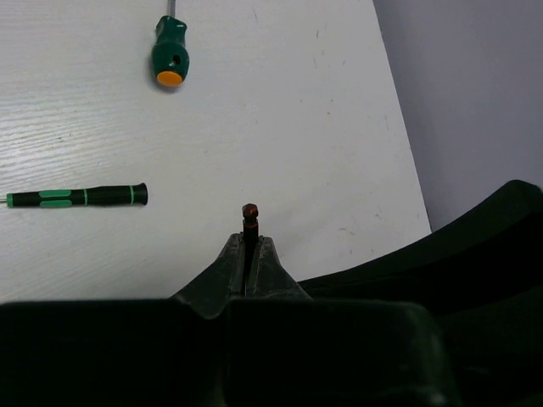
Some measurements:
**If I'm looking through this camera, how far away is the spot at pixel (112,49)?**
About 11.4 in.

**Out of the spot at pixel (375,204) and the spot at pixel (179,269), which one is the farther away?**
I'd go with the spot at pixel (375,204).

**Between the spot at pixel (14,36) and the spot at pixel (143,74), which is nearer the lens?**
Should be the spot at pixel (14,36).

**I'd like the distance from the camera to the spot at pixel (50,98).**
10.2 in from the camera.

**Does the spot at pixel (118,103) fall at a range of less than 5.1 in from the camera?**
no

